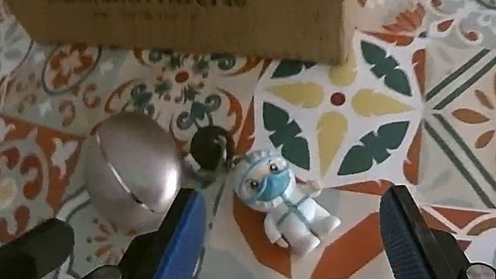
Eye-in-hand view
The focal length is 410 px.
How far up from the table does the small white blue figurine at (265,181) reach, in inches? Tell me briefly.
It's 1.1in tall.
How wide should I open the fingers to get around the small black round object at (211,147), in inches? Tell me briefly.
Maybe 0.9in.
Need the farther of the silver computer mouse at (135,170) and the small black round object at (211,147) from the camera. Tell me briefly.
The small black round object.
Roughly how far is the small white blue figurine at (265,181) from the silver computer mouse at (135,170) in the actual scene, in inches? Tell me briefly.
Approximately 2.3in.
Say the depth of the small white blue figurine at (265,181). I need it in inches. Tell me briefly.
It's roughly 6.6in from the lens.
